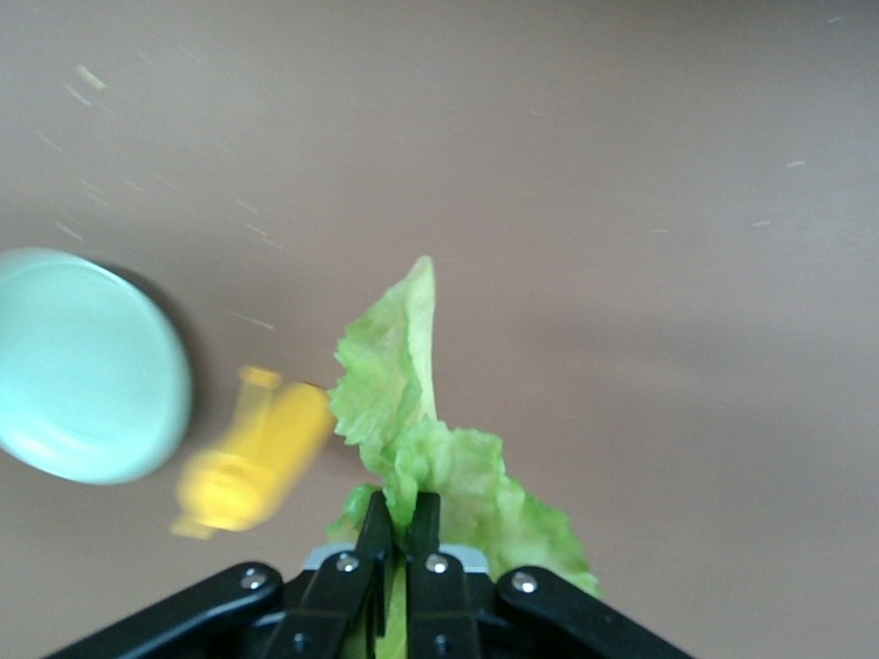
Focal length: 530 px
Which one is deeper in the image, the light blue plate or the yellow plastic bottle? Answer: The light blue plate
